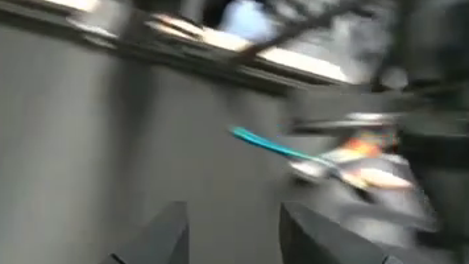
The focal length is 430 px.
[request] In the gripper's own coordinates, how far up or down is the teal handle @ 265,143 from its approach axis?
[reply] down by 11.4 cm
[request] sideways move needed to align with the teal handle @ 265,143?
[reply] right by 7.0 cm
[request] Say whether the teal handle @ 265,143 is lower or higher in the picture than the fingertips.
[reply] higher
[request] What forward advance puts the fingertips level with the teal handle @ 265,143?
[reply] 38.4 cm
